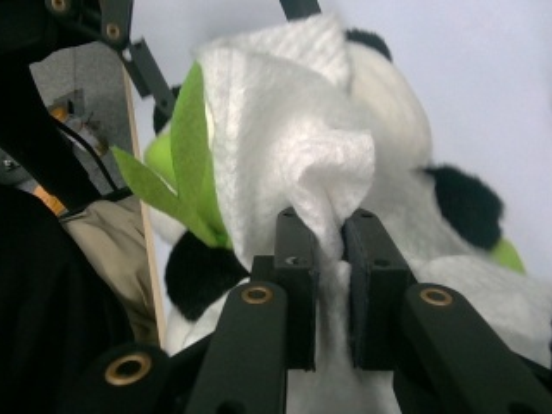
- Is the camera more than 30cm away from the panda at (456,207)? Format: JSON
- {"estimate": false}
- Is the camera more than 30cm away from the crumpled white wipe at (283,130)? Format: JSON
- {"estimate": false}
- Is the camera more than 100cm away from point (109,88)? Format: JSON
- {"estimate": true}
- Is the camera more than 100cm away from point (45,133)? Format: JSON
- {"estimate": false}
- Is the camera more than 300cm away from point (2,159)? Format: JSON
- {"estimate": false}
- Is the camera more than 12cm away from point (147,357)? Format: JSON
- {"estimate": false}
